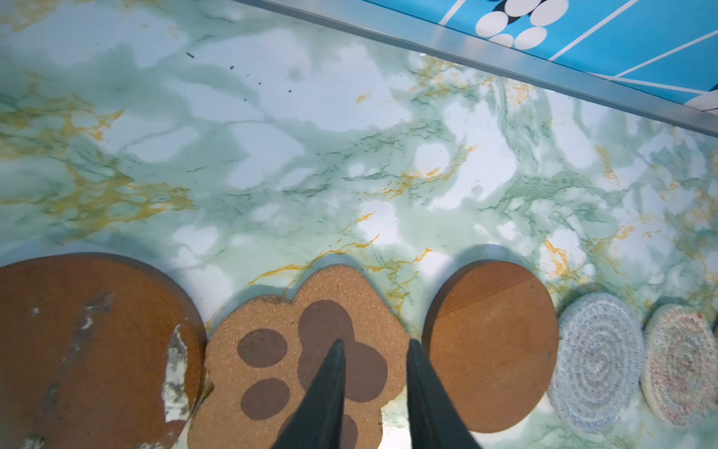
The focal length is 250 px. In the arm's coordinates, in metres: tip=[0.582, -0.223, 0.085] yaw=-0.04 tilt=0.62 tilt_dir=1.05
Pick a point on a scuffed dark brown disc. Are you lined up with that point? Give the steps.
Scuffed dark brown disc: pixel (89, 349)
Going straight down, the gripper lands at: (339, 307)
Offset right in the picture ≈ -0.119 m
Offset up in the picture ≈ -0.007 m
Picture right, in the arm's axes = (cos(yaw), sin(yaw)) = (cos(-0.04), sin(-0.04)) = (0.999, -0.040)
Picture up, in the arm's axes = (-sin(yaw), cos(yaw)) = (0.040, 0.999)
Move = offset right × picture right + offset up × picture up = -0.119 × (0.999, -0.040) + (-0.007) × (0.040, 0.999) = (-0.119, -0.002) m
New position = tip + move = (0.582, -0.223) + (-0.119, -0.002) = (0.463, -0.225) m
Distance to move = √((-0.119)² + (-0.002)²) = 0.119 m
Lined up (within 0.02 m)? 0.119 ≥ 0.02, so no
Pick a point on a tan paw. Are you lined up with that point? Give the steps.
Tan paw: pixel (272, 322)
Going straight down, the gripper lands at: (339, 307)
Offset right in the picture ≈ -0.039 m
Offset up in the picture ≈ -0.005 m
Picture right, in the arm's axes = (cos(yaw), sin(yaw)) = (cos(-0.04), sin(-0.04)) = (0.999, -0.040)
Picture up, in the arm's axes = (-sin(yaw), cos(yaw)) = (0.040, 0.999)
Move = offset right × picture right + offset up × picture up = -0.039 × (0.999, -0.040) + (-0.005) × (0.040, 0.999) = (-0.039, -0.003) m
New position = tip + move = (0.582, -0.223) + (-0.039, -0.003) = (0.543, -0.226) m
Distance to move = √((-0.039)² + (-0.003)²) = 0.039 m
Lined up (within 0.02 m)? 0.039 ≥ 0.02, so no
